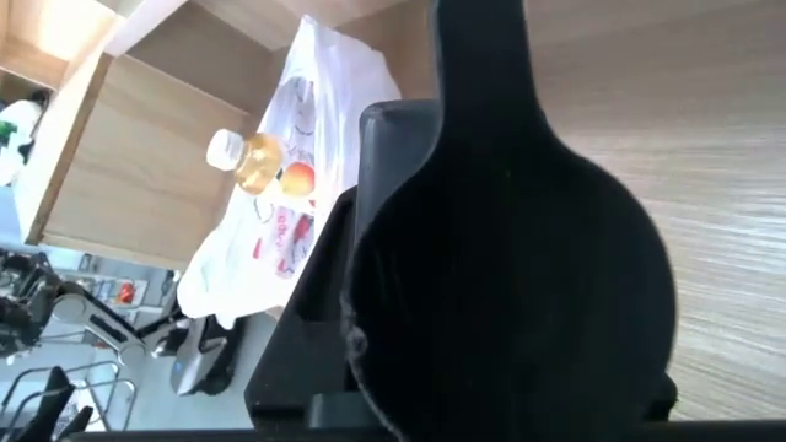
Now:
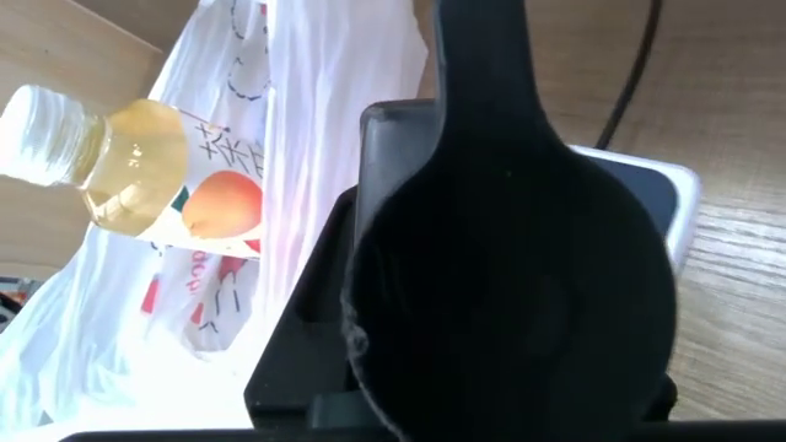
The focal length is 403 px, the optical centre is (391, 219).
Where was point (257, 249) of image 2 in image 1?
[314, 207]
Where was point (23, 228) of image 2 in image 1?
[168, 236]
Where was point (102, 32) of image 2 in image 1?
[214, 106]
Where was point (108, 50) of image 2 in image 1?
[217, 117]
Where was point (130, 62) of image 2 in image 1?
[230, 123]
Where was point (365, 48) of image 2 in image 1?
[363, 98]
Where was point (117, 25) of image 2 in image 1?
[223, 100]
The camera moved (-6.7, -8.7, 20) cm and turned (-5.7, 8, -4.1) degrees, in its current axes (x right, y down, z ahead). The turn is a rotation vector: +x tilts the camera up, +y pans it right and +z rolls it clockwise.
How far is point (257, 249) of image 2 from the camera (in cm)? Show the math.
Match in image 1: (314, 207)
Lens distortion: small
Corrected for the turn = (314, 207) rotated by (5.7, -8, 4.1) degrees = (255, 158)
Parallax in y = 158 - 249 = -91 px
Pixels from centre = 158 - 219 = -61 px
Depth = (focal length · move down - pixels from centre · move ahead) / parallax = (403 · (-8.7) - (-61) · 20) / (-91) = (-3506.1 - (-1220)) / (-91) = -2286.1 / (-91) = 25.1 cm
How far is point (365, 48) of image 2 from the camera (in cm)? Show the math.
Match in image 1: (363, 98)
Lens distortion: small
Corrected for the turn = (363, 98) rotated by (5.7, -8, 4.1) degrees = (314, 46)
Parallax in x = 314 - 365 = -51 px
Pixels from centre = 314 - 391 = -77 px
Depth = (focal length · move right - pixels from centre · move ahead) / parallax = (403 · (-6.7) - (-77) · 20) / (-51) = (-2700.1 - (-1540)) / (-51) = -1160.1 / (-51) = 22.7 cm
